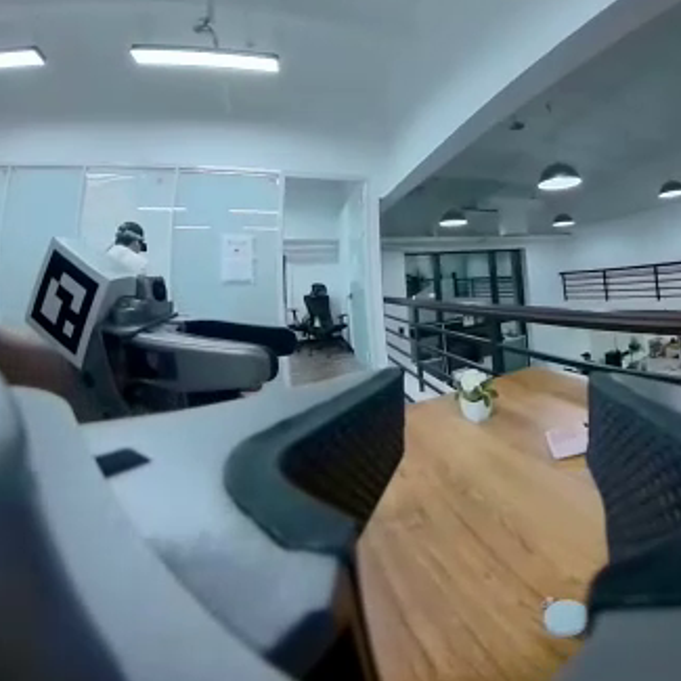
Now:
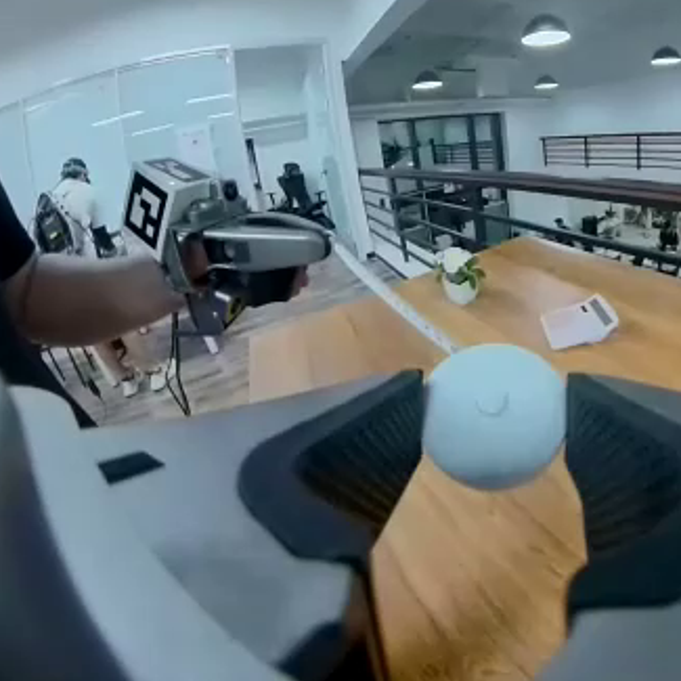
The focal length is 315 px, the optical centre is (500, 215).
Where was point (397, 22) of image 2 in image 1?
[430, 169]
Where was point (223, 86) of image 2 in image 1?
[269, 204]
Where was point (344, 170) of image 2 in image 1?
[370, 296]
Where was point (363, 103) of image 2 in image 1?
[393, 236]
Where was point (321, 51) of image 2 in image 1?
[362, 187]
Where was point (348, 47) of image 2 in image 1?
[387, 186]
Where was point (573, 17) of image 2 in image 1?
[584, 162]
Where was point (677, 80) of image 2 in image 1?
out of view
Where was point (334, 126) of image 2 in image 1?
[365, 254]
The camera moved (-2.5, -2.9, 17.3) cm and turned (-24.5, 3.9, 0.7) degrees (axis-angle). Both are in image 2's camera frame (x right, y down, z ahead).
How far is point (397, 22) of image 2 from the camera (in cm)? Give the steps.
Same point in image 1: (430, 169)
Lens distortion: too large to triangulate
Estimated depth ~ 208.7 cm
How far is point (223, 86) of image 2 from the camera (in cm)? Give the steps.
Same point in image 1: (269, 204)
Lens distortion: too large to triangulate
Estimated depth ~ 223.0 cm
